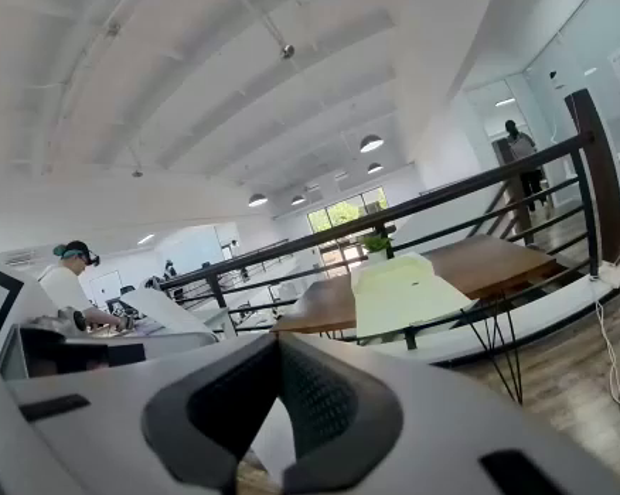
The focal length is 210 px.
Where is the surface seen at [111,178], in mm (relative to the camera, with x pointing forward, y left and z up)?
(3125, 4007, 1358)

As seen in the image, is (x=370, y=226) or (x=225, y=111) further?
(x=225, y=111)

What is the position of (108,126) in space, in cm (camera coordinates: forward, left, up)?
(221.2, 317.2, 191.9)

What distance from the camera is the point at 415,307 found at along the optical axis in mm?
620

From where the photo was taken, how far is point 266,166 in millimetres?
5731

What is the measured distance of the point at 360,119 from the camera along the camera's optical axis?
4852 mm

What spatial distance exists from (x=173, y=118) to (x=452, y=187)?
4111mm

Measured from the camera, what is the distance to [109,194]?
3.198 m

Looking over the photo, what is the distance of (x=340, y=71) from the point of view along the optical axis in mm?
3228

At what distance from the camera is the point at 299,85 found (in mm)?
3314

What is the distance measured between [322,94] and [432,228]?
332.6 centimetres

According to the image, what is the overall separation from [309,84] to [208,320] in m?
4.130

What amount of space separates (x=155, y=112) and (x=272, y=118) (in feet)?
7.658

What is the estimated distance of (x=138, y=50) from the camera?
1.452 m

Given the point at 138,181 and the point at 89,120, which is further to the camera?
the point at 138,181

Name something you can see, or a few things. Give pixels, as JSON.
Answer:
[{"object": "paper", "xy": [268, 436]}]

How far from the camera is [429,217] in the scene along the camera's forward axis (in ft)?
7.820

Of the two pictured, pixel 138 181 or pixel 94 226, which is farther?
pixel 138 181
